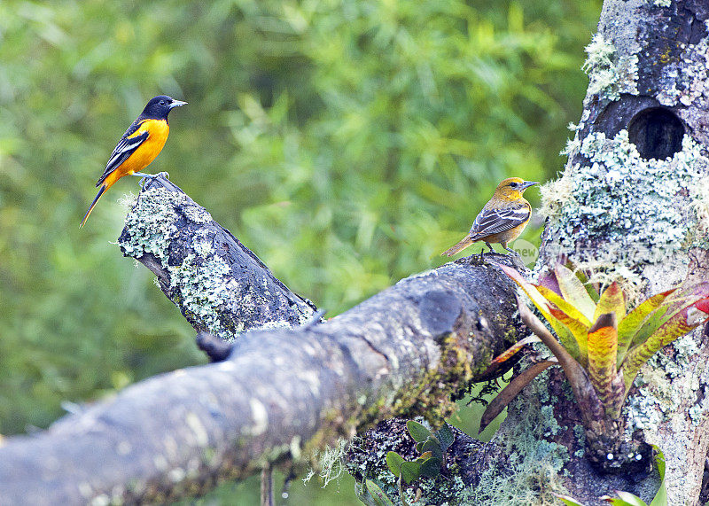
distance camera the lichen-covered branch at pixel (206, 267)
Report lengths in inches.
Answer:
35.5
distance camera the surface at (689, 178)
Report lengths in inches.
Answer:
33.4
distance camera the yellow bird at pixel (500, 217)
Report lengths in inches.
Answer:
41.3
